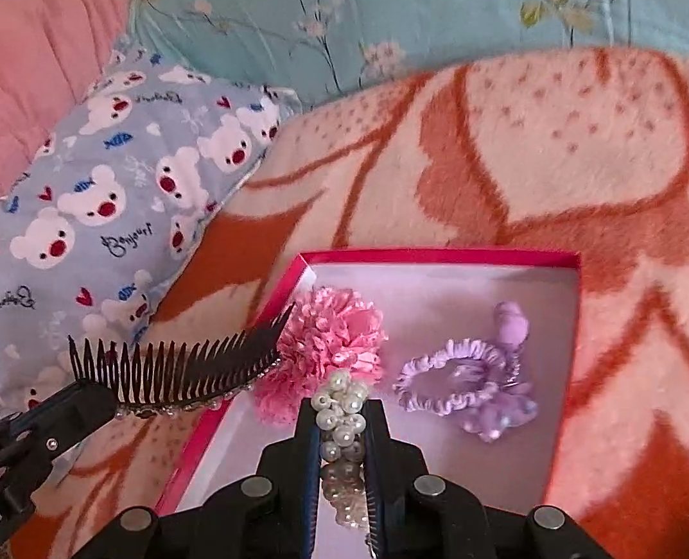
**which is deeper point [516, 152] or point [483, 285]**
Point [516, 152].

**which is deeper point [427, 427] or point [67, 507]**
Point [67, 507].

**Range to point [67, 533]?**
Estimated at 24.7 cm.

